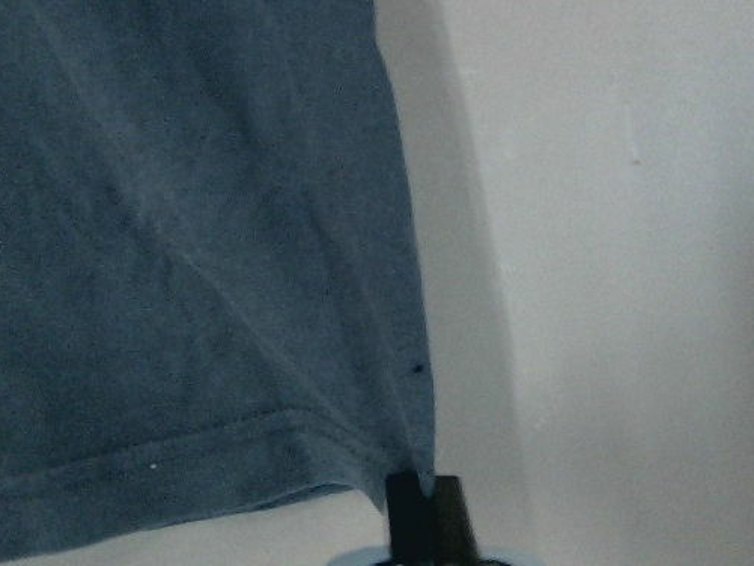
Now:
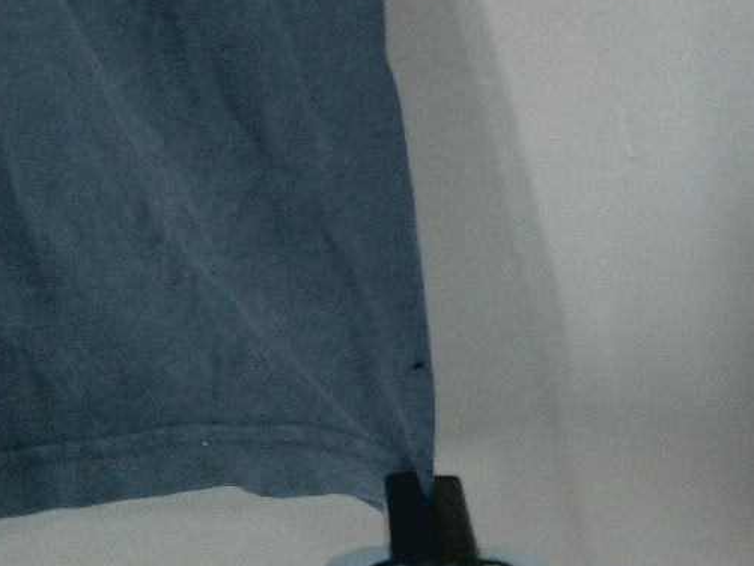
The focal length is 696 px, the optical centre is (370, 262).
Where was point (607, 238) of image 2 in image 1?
[607, 254]
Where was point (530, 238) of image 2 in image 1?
[519, 253]
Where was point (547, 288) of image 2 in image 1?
[537, 311]
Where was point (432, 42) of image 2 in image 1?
[407, 25]
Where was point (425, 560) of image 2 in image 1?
on the gripper
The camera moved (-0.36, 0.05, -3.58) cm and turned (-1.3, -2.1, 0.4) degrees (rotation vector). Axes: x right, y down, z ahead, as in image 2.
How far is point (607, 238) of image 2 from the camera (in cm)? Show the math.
Match in image 1: (607, 254)
Lens distortion: small
With the camera's turn undone = (607, 254) rotated by (1.3, 2.1, -0.4) degrees = (636, 236)
Disparity in x = 636 - 607 = 29 px
Pixels from centre = 636 - 370 = 266 px
Depth = (focal length · move right - pixels from centre · move ahead) / disparity = (696 · (-0.36) - 266 · (-3.58)) / 29 = (-250.56 - (-952.28)) / 29 = 701.72 / 29 = 24.2 cm
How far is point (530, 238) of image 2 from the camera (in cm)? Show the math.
Match in image 1: (519, 253)
Lens distortion: small
With the camera's turn undone = (519, 253) rotated by (1.3, 2.1, -0.4) degrees = (546, 236)
Disparity in x = 546 - 530 = 16 px
Pixels from centre = 546 - 370 = 176 px
Depth = (focal length · move right - pixels from centre · move ahead) / disparity = (696 · (-0.36) - 176 · (-3.58)) / 16 = (-250.56 - (-630.08)) / 16 = 379.52 / 16 = 23.7 cm
